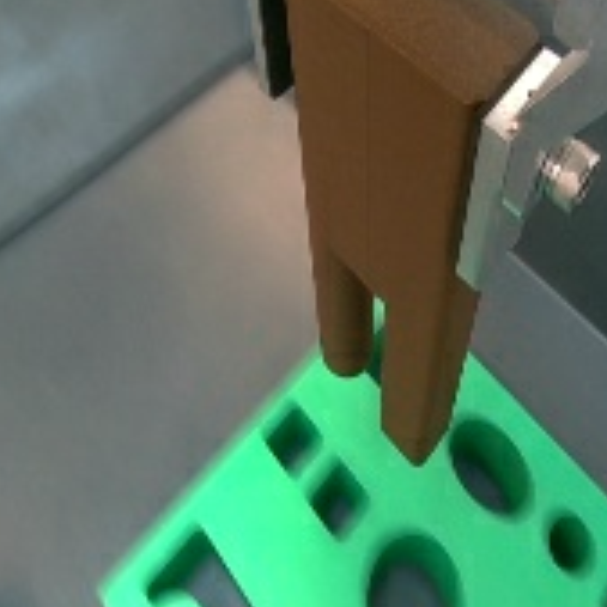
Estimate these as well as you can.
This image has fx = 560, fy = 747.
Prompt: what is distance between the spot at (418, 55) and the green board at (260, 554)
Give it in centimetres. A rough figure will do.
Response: 26 centimetres

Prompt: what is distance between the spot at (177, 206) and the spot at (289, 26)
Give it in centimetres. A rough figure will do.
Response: 38 centimetres

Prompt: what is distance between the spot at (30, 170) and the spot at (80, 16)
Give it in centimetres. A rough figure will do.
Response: 11 centimetres

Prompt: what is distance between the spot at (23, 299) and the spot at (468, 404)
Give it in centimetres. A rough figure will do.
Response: 35 centimetres

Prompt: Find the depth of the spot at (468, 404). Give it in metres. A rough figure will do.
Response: 0.36 metres

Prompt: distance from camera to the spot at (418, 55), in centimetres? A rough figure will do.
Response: 11 centimetres

